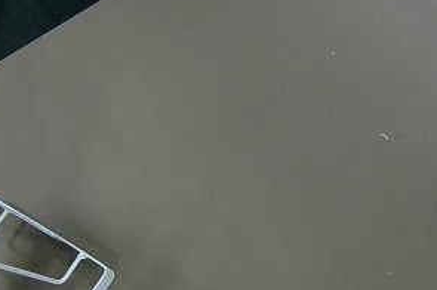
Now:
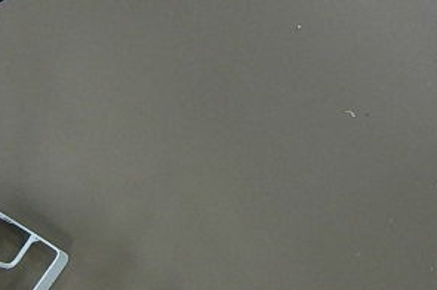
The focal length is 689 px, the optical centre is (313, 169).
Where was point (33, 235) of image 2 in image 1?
[81, 253]
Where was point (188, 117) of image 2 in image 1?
[228, 140]
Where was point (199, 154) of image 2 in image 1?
[238, 175]
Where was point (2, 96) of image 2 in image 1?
[51, 121]
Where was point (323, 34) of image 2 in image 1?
[357, 60]
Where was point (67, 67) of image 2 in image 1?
[113, 92]
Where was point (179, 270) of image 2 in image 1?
[220, 286]
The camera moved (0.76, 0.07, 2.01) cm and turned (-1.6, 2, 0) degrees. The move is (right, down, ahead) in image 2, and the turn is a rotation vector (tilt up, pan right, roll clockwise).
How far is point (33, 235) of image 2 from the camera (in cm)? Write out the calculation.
Same point in image 1: (81, 253)
Lens distortion: small
Without the rotation = (81, 253) rotated by (1.6, -2, 0) degrees = (55, 234)
Shift in x = 55 - 33 = 22 px
Pixels from centre = 55 - 313 = -258 px
Depth = (focal length * move right - pixels from centre * move ahead) / shift = (689 * 0.76 - (-258) * 2.01) / 22 = (523.64 - (-518.58)) / 22 = 1042.22 / 22 = 47.4 cm
